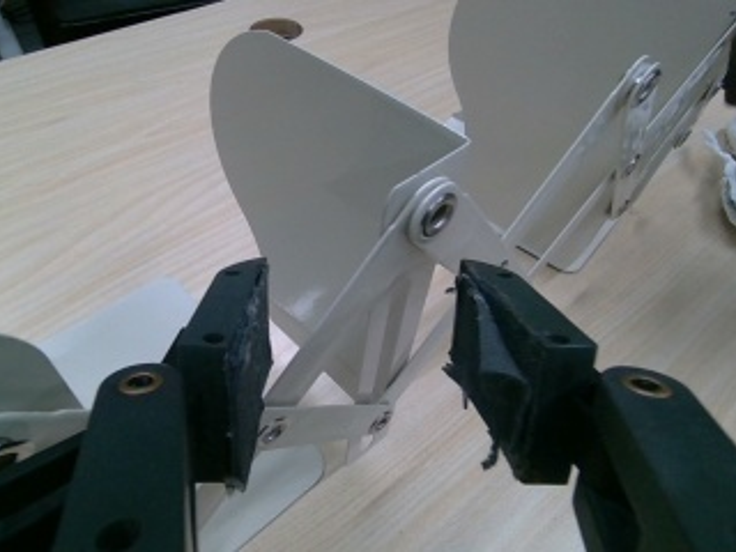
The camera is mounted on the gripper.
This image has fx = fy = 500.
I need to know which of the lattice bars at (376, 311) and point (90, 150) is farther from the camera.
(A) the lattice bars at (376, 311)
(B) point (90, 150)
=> (B) point (90, 150)
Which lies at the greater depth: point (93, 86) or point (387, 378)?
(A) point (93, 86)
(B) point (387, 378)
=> (A) point (93, 86)
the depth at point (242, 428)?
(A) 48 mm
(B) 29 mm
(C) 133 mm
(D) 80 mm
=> (D) 80 mm
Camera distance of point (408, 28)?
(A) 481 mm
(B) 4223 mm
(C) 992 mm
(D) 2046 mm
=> (A) 481 mm
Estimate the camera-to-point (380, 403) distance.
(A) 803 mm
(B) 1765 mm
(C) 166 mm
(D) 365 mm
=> (C) 166 mm
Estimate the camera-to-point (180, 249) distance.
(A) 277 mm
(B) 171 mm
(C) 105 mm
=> (A) 277 mm
